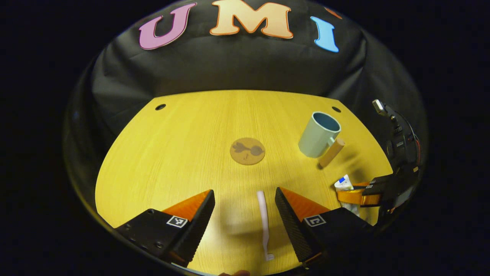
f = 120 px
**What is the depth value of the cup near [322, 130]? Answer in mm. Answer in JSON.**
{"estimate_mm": 196}

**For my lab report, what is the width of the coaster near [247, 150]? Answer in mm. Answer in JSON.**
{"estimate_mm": 77}

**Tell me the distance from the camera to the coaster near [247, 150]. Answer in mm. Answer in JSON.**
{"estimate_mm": 274}

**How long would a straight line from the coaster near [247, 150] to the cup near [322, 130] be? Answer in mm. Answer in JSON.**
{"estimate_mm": 166}

